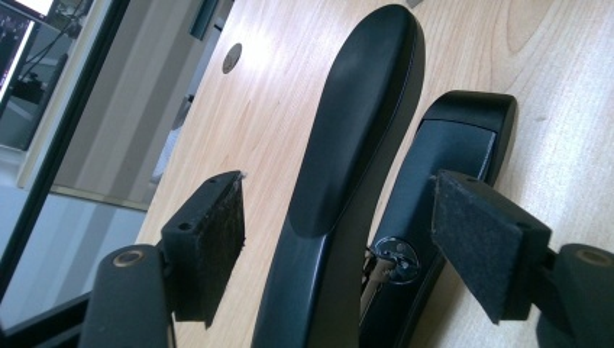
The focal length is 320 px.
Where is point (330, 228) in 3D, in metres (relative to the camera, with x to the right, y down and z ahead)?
(0.009, 0.020, 0.117)

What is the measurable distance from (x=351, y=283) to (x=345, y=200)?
3.6 centimetres

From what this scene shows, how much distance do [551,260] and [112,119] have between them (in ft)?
4.950

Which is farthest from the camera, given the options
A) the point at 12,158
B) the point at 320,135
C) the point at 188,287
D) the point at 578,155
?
the point at 12,158

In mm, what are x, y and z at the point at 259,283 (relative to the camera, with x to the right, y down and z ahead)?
(-42, 97, 278)

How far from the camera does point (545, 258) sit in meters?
0.067

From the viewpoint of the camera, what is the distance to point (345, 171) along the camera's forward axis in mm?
115

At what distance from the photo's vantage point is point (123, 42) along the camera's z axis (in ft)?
4.143

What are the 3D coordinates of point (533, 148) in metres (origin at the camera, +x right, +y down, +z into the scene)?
(0.116, -0.013, 0.160)

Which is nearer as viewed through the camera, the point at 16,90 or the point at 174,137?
the point at 16,90

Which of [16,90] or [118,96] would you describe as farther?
[16,90]

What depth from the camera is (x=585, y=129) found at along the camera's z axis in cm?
14.8

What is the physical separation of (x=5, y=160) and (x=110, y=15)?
93.1cm

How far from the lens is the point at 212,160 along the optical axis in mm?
411

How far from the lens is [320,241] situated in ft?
0.389

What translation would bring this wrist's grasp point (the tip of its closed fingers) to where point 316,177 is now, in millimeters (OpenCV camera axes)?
(-6, -6, 9)

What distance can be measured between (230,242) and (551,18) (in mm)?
206

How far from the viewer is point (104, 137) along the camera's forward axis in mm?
1275

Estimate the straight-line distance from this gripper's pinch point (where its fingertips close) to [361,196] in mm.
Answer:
11

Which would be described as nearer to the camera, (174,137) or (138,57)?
(138,57)

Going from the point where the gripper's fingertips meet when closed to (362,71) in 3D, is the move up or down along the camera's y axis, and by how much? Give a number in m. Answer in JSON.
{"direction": "up", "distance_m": 0.045}

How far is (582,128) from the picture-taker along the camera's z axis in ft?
0.488

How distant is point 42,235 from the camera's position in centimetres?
116.2

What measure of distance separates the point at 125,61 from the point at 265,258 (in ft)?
4.396

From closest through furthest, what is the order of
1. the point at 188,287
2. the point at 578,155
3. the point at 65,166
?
the point at 188,287 → the point at 578,155 → the point at 65,166

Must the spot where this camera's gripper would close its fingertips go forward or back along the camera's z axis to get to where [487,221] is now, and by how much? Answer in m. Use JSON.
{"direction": "back", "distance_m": 0.038}
